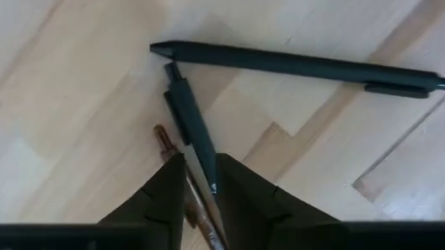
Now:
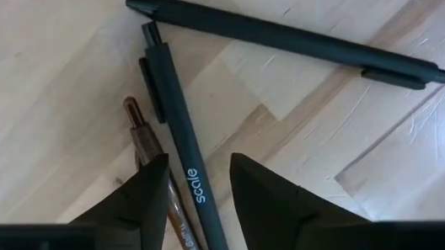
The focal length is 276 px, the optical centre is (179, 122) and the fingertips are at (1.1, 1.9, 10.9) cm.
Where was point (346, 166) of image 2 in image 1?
[363, 173]
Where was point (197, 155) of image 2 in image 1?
[215, 170]
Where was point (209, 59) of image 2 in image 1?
[223, 87]
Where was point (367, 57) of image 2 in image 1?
[367, 74]
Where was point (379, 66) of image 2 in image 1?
[381, 80]
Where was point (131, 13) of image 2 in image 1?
[155, 56]
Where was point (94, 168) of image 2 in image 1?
[132, 186]
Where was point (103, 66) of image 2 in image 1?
[135, 101]
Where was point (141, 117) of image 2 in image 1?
[169, 141]
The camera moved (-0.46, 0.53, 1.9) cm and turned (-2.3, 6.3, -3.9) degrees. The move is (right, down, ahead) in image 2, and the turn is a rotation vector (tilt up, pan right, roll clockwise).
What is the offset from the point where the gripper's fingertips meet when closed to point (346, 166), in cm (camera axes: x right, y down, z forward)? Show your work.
In image 1: (363, 173)
Lens distortion: small
Corrected for the turn = (363, 173) rotated by (2.3, -6.3, 3.9) degrees = (318, 169)
Disparity in x = 318 - 346 = -28 px
Pixels from centre = 318 - 179 = 139 px
Depth = (focal length * move right - pixels from centre * move ahead) / disparity = (276 * (-0.46) - 139 * 1.9) / (-28) = (-126.96 - 264.1) / (-28) = -391.06 / (-28) = 14.0 cm
Right of the camera = (x - centre x) * depth / focal length = (346 - 179) * 14.0 / 276 = 8.5 cm
Down from the camera = (y - centre y) * depth / focal length = (166 - 122) * 14.0 / 276 = 2.2 cm
From the fingertips = (right, down, depth) - fingertips = (8.5, 2.2, 14.0) - (1.1, 1.9, 10.9) = (7.4, 0.3, 3.1) cm
Is that point where the fingertips would close? no
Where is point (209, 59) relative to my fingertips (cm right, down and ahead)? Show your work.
In image 1: (223, 87)
Lens distortion: small
Corrected for the turn = (223, 87) rotated by (2.3, -6.3, 3.9) degrees = (195, 78)
Disparity in y = 78 - 59 = 19 px
Pixels from centre = 78 - 122 = -44 px
Depth = (focal length * move down - pixels from centre * move ahead) / disparity = (276 * 0.53 - (-44) * 1.9) / 19 = (146.28 - (-83.6)) / 19 = 229.88 / 19 = 12.1 cm
Right of the camera = (x - centre x) * depth / focal length = (209 - 179) * 12.1 / 276 = 1.3 cm
Down from the camera = (y - centre y) * depth / focal length = (59 - 122) * 12.1 / 276 = -2.8 cm
From the fingertips = (right, down, depth) - fingertips = (1.3, -2.8, 12.1) - (1.1, 1.9, 10.9) = (0.2, -4.7, 1.2) cm
Is that point where the fingertips would close? no
